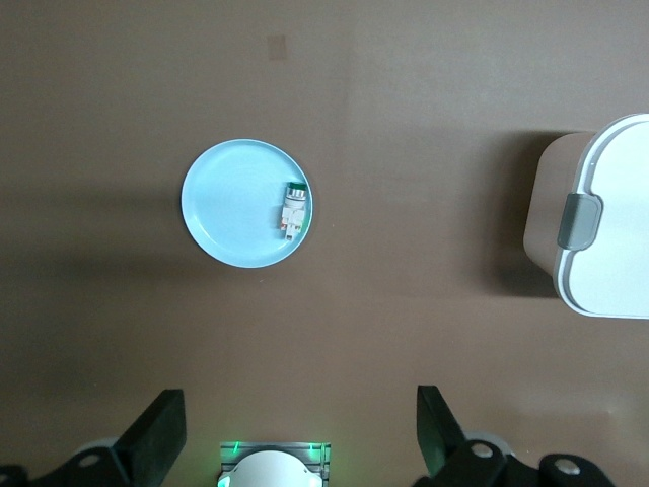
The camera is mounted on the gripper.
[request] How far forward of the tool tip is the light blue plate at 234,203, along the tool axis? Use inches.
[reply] 16.3 inches
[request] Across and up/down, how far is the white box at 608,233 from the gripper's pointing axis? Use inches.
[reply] right: 13.0 inches; up: 2.1 inches
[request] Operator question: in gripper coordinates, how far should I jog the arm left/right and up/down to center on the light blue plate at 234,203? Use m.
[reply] left: 0.125 meters; up: 0.090 meters
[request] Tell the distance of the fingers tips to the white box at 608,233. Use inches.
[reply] 17.3 inches
